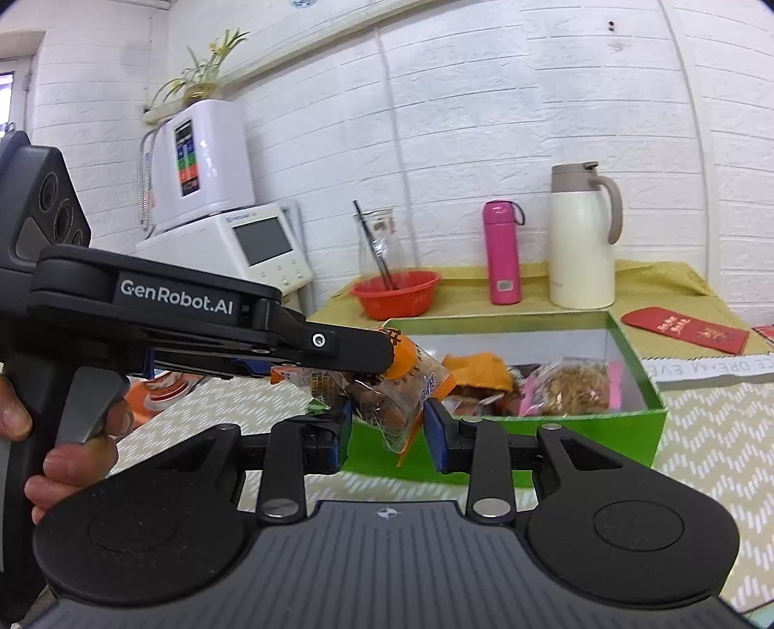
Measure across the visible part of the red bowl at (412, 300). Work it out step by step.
True size: about 14.2 cm
Edge pixels: (361, 304), (434, 289)
Apparent size = sqrt((434 - 361)^2 + (304 - 289)^2) = 75 px
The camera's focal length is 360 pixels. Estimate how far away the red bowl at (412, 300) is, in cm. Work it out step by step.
Distance from the camera = focal length * true size / apparent size = 360 * 14.2 / 75 = 68.2 cm
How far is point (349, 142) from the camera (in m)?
0.764
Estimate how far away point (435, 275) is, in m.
0.731
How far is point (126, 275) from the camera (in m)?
0.073
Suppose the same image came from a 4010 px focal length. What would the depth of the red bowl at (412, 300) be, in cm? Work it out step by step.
Distance from the camera = focal length * true size / apparent size = 4010 * 14.2 / 75 = 759.2 cm
